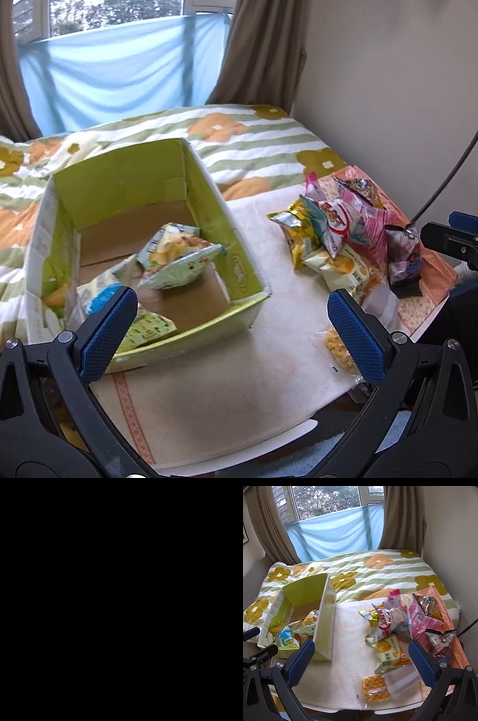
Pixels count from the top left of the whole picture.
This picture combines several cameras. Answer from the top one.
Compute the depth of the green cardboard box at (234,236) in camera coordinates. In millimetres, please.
Looks like 270 millimetres.

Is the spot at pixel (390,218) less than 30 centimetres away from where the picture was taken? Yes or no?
no

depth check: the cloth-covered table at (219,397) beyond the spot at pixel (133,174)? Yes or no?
no

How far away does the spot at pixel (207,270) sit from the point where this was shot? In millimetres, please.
The camera is 364 millimetres from the spot at pixel (207,270).

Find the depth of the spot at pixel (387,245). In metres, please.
Roughly 0.380 metres.

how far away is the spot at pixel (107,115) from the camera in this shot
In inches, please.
Depth: 42.5 inches.

